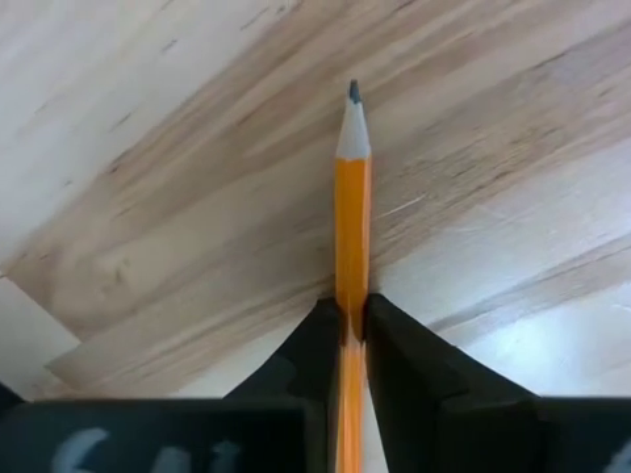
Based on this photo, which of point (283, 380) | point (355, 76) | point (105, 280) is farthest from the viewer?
point (105, 280)

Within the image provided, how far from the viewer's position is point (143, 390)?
0.127 metres

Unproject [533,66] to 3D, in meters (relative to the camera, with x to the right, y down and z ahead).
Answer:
(0.044, -0.034, 0.085)

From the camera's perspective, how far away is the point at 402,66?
84 mm

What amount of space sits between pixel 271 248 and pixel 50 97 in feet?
0.186

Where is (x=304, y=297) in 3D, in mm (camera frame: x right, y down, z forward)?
(-3, 16, 110)

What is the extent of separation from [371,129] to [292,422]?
6.7 centimetres

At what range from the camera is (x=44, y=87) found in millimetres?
86

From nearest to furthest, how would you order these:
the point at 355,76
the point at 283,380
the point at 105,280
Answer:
the point at 283,380 < the point at 355,76 < the point at 105,280

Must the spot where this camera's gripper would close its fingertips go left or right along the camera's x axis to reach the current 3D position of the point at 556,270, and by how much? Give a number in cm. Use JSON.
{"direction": "right", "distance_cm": 5.3}

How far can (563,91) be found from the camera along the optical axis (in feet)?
0.289

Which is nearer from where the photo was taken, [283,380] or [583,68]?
[283,380]

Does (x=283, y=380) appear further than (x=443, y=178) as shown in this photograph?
No

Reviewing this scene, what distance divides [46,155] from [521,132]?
10.3 centimetres

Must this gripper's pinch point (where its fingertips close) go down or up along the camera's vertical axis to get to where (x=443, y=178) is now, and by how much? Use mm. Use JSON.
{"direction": "up", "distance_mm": 33}

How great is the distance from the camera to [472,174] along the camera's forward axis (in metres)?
0.095

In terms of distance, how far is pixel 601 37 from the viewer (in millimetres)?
84

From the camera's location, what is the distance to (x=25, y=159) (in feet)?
0.304

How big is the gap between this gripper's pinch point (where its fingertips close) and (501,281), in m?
0.040

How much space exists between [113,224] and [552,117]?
101 mm

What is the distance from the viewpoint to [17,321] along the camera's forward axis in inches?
4.48

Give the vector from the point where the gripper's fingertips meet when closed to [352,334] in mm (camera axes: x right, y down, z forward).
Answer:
(1, 5, -2)

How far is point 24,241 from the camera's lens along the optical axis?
10.2 centimetres

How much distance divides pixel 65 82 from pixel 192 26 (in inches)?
1.14

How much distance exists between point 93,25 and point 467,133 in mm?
78

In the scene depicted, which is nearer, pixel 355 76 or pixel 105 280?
pixel 355 76

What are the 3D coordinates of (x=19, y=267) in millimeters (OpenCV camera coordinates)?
(-75, 8, 106)
